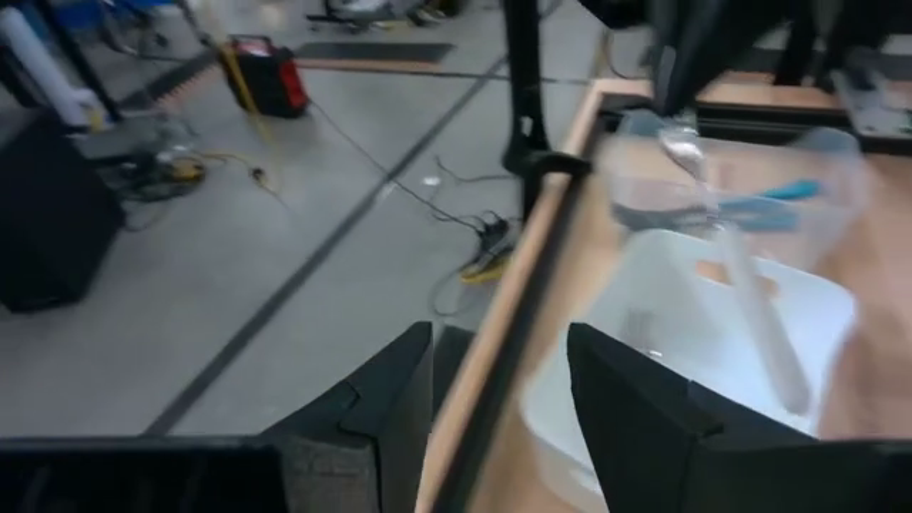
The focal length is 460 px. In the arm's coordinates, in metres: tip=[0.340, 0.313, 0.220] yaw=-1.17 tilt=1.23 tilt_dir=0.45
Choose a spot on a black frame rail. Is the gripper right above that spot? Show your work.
Black frame rail: pixel (557, 217)
Where the gripper would land: below the picture
Gap right in the picture ≈ 0.061 m
Gap up in the picture ≈ 0.323 m
Picture right, in the arm's axes = (cos(yaw), sin(yaw)) = (cos(-1.17), sin(-1.17)) = (0.390, -0.921)
Picture up, in the arm's axes = (-sin(yaw), cos(yaw)) = (0.921, 0.390)
Move = gap right × picture right + gap up × picture up = 0.061 × (0.390, -0.921) + 0.323 × (0.921, 0.390) = (0.321, 0.070) m
New position = tip + move = (0.340, 0.313) + (0.321, 0.070) = (0.661, 0.383) m
Distance to move = √(0.321² + 0.070²) = 0.329 m
Lined up (within 0.02 m)? 0.329 ≥ 0.02, so no
